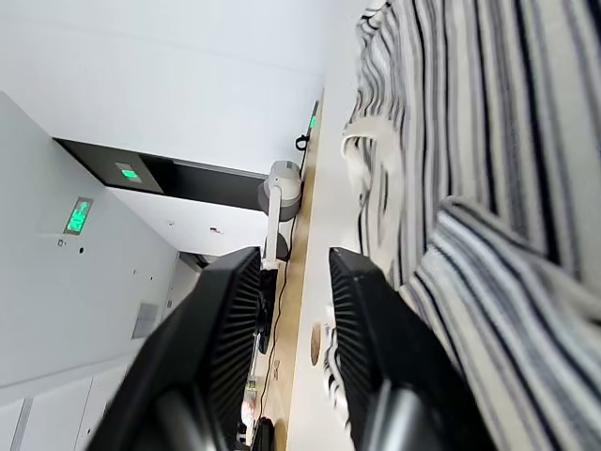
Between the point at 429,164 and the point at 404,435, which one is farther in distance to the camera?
the point at 429,164

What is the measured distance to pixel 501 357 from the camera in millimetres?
79

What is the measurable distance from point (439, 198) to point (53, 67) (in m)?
1.947

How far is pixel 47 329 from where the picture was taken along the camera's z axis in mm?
2075

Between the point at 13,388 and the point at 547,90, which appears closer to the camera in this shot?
the point at 547,90

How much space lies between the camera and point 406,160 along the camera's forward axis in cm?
16.0

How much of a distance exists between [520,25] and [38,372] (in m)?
2.946

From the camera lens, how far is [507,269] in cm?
8.6

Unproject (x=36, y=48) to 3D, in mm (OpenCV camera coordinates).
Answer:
(-1220, -885, 1268)

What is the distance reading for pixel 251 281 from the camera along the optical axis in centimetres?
8.4

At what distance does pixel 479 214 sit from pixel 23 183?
2475mm

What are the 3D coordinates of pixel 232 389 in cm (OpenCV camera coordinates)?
(-1.6, 3.5, 6.7)

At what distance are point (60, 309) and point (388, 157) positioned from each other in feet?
9.297

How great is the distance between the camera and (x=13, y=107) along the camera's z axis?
1624 mm

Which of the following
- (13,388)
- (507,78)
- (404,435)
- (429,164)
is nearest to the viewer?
(404,435)

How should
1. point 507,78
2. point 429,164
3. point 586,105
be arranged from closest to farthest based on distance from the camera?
point 586,105, point 507,78, point 429,164

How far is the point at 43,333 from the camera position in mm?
2042

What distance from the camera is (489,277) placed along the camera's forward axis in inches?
3.52

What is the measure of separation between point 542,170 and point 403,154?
3.09 inches

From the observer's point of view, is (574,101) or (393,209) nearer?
(574,101)

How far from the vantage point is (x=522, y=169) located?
0.321ft

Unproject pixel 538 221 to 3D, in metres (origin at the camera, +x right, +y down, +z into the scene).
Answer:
(0.074, -0.006, 0.089)

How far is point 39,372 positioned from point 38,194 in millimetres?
1284
